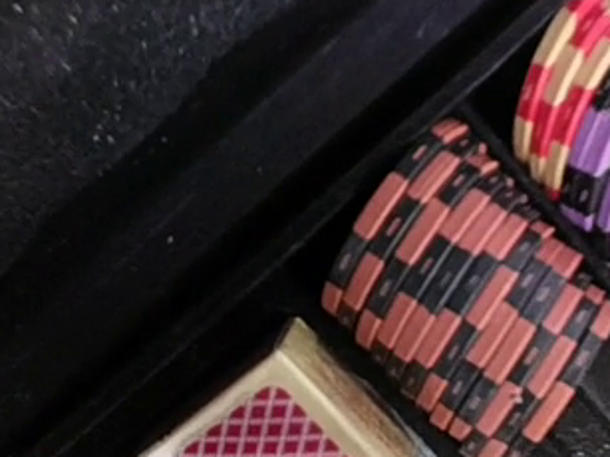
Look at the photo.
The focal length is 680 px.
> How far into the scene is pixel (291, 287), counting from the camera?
approximately 4.4 inches
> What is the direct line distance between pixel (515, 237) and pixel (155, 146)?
approximately 2.3 inches
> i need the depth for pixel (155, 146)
approximately 3.9 inches
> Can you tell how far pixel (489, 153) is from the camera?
approximately 4.6 inches
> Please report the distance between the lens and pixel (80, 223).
approximately 3.9 inches
